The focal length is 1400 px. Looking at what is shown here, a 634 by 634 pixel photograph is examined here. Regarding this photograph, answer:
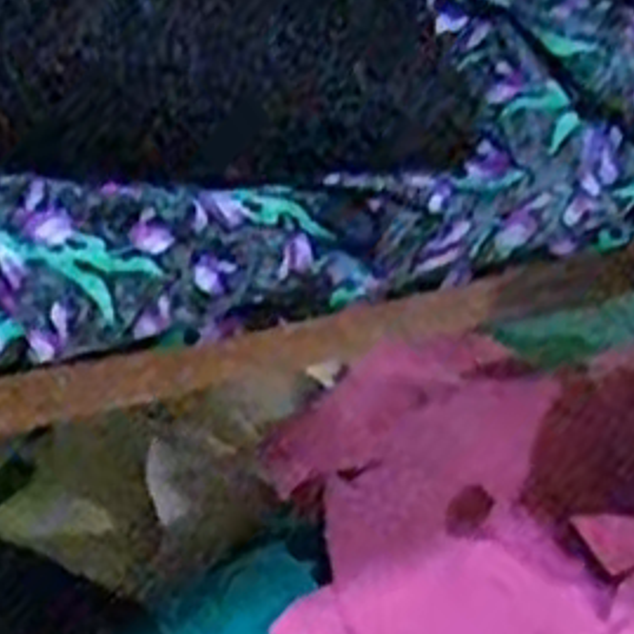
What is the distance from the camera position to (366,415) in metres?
0.623

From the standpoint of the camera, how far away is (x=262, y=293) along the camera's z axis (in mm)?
226

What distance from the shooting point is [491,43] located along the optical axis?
25.0 cm

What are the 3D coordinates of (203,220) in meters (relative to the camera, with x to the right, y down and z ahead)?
(-0.017, -0.015, 0.216)

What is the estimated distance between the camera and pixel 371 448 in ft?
2.025

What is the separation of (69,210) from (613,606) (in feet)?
1.302

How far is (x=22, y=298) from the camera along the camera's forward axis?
204 mm

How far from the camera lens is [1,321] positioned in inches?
7.96

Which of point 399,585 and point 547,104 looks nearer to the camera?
point 547,104

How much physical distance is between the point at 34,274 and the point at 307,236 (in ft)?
0.151

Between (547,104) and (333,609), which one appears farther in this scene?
(333,609)

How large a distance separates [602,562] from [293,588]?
0.130m

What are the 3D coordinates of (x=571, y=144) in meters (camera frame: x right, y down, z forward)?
(0.042, -0.029, 0.241)

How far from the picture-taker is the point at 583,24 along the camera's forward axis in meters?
0.253

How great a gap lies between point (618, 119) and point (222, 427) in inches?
15.18

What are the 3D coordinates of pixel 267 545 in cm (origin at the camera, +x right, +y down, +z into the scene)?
(-1.9, 9.0, 54.7)

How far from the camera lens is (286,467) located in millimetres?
606

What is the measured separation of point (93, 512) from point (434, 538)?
0.145 meters

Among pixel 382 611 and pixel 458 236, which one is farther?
pixel 382 611

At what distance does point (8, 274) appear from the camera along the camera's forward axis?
0.203m
